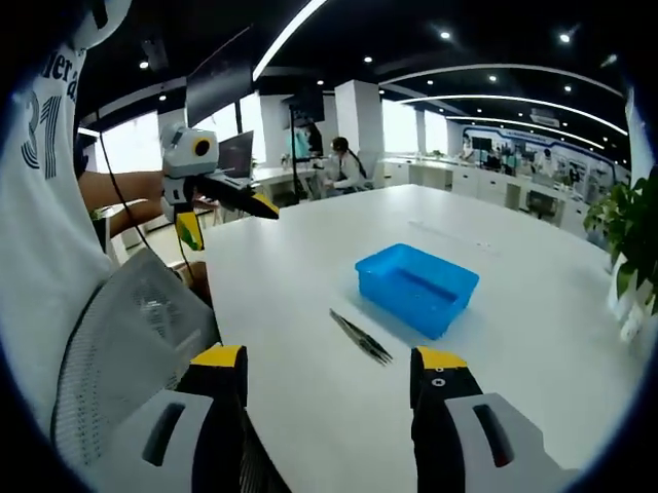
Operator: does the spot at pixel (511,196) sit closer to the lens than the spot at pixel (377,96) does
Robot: yes
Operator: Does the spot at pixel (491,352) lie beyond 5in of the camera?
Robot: yes
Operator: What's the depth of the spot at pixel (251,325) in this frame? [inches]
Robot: 11.8
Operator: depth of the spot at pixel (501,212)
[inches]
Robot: 29.0
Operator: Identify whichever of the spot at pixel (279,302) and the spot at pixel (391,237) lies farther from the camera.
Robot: spot at pixel (391,237)
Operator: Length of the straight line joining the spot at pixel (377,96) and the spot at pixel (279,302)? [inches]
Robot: 190.9
